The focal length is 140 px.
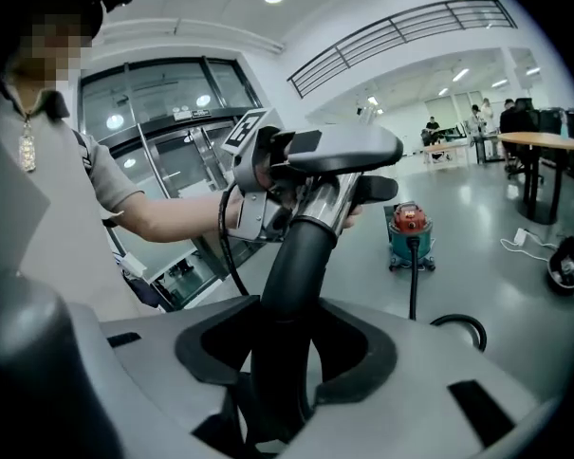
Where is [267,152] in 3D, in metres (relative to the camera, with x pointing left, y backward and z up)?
(0.019, -0.128, 0.074)

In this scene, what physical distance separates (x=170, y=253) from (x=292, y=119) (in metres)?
3.945

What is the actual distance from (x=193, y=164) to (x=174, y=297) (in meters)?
2.121

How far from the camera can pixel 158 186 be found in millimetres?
1635

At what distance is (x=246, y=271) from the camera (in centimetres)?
217.3

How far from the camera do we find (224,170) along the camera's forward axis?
2.289m

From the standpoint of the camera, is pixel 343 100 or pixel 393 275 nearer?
pixel 393 275

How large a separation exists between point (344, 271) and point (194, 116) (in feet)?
10.472

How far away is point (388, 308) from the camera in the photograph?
0.783 meters

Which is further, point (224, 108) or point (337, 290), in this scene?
point (224, 108)

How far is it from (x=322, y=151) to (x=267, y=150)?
0.196 ft

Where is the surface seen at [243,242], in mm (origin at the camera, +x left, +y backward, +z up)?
(792, -2543, -233)

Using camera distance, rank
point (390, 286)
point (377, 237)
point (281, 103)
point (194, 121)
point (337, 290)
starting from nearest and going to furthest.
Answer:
point (390, 286), point (337, 290), point (377, 237), point (194, 121), point (281, 103)

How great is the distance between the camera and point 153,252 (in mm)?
1581

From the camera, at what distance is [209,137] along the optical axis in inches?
82.82

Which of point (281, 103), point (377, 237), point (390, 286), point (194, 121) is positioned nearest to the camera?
point (390, 286)

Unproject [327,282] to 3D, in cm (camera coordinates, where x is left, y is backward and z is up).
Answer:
(-38.7, -129.3, -50.0)

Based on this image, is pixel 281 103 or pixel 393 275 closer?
pixel 393 275

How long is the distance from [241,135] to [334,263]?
153.8 cm

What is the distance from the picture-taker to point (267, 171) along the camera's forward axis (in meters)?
0.131

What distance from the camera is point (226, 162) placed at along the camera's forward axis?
2329 millimetres

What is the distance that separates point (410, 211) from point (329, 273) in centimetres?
90.9

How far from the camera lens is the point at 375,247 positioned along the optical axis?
1.386m
